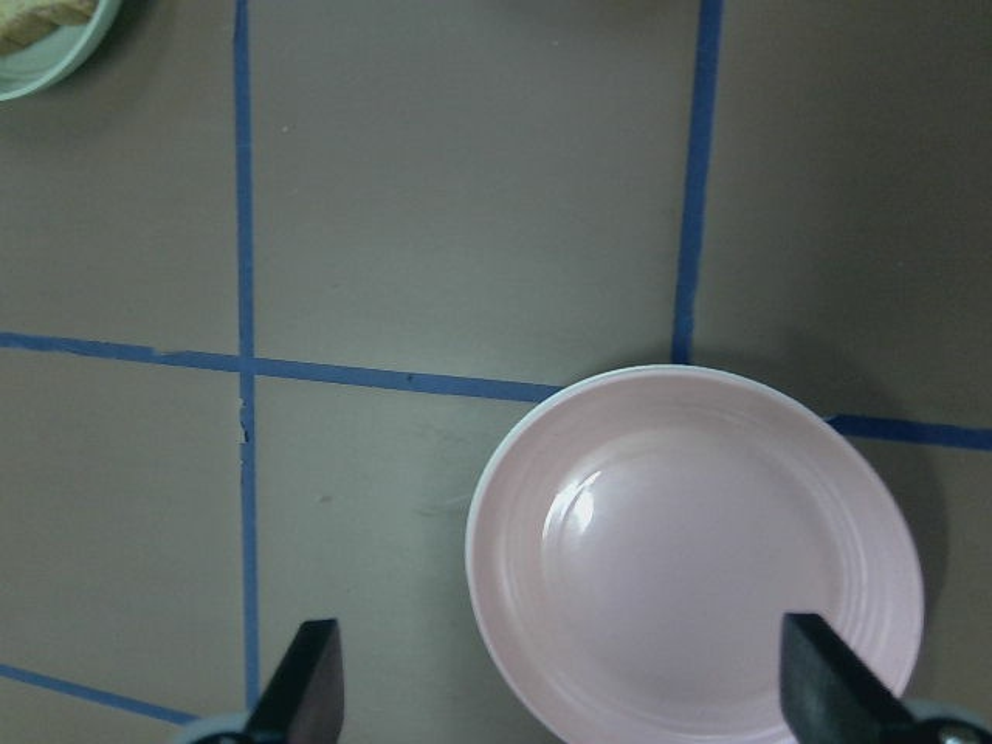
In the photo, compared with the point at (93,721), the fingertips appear higher.
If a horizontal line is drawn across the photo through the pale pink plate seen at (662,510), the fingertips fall below it.
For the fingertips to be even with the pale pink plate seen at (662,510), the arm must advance 19 centimeters.
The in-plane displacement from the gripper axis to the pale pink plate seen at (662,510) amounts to 7 centimeters to the right and 3 centimeters down.
